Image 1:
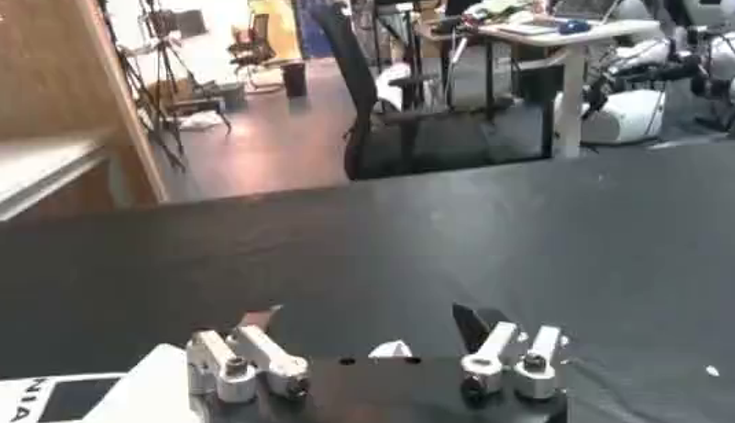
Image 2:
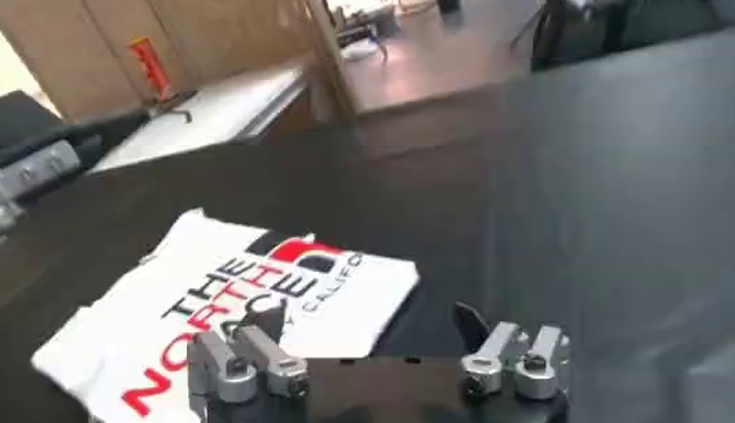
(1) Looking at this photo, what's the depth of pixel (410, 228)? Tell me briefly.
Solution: Somewhere near 0.41 m.
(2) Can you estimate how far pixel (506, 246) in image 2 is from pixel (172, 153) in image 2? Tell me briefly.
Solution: Looks like 0.80 m.
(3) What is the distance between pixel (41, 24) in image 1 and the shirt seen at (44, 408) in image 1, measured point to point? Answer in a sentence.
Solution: My estimate is 1.33 m.
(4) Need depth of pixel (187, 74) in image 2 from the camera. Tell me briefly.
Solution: Estimated at 1.64 m.
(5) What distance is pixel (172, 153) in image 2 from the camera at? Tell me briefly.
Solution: Depth: 0.94 m.
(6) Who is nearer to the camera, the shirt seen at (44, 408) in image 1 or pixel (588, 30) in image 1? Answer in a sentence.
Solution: It's the shirt seen at (44, 408) in image 1.
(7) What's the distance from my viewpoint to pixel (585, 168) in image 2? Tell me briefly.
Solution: Somewhere near 0.40 m.
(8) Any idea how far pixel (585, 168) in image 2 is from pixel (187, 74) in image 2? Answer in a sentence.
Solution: The distance is about 1.59 m.
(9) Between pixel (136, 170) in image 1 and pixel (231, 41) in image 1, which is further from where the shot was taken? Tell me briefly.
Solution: Pixel (231, 41) in image 1, by depth.
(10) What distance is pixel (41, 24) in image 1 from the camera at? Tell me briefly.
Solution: About 1.22 m.
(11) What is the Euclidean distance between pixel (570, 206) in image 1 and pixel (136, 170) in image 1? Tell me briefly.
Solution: Straight line: 1.12 m.
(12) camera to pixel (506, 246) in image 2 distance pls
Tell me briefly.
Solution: Around 0.35 m.
